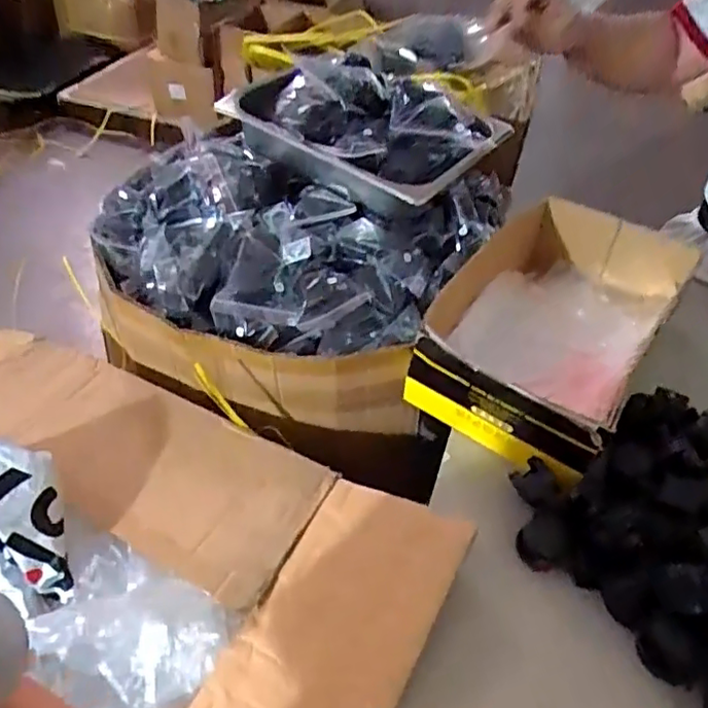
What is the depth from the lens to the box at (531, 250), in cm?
75.1
